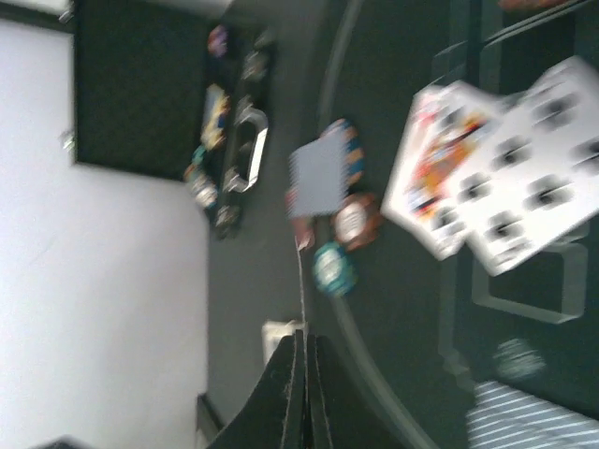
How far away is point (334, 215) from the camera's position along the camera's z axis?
30.0 centimetres

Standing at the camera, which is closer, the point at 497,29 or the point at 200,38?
the point at 497,29

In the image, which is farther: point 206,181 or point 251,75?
point 206,181

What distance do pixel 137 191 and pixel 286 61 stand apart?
17.55 inches

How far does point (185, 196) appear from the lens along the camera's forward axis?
2.496 ft

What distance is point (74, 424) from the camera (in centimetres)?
67.7

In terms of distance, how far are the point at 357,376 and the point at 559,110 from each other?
0.528 ft

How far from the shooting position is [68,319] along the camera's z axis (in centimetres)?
66.8

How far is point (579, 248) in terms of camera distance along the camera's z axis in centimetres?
15.6

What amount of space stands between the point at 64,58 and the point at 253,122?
44.3cm

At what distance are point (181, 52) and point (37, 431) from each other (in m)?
0.714

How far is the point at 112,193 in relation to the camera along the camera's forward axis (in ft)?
2.285

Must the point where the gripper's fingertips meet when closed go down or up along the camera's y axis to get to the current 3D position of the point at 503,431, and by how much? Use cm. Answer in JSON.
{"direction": "down", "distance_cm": 7.2}

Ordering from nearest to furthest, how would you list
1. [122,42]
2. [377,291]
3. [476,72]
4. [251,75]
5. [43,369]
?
[476,72] < [377,291] < [251,75] < [122,42] < [43,369]

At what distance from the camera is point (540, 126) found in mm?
167

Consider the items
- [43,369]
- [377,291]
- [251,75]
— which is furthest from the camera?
[43,369]

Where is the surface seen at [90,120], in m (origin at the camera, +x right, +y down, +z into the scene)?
(-0.352, -0.181, 0.622)

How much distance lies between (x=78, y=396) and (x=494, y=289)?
763mm

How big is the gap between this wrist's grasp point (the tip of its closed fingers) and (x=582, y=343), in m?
0.135

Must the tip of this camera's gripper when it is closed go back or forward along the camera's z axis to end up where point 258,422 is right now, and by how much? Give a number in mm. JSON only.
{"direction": "back", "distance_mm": 42}

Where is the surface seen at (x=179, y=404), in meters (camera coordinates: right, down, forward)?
(-0.245, 0.377, 0.766)

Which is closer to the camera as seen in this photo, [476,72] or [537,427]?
[537,427]

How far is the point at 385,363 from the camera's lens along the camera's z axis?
26.4 cm

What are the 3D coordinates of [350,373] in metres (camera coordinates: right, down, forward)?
(0.010, 0.028, 0.068)

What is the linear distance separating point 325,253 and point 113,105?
50.7 centimetres

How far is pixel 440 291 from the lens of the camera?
22.1 cm

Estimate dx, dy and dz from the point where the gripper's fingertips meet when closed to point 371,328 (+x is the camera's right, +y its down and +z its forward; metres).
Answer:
(0.055, 0.045, 0.183)
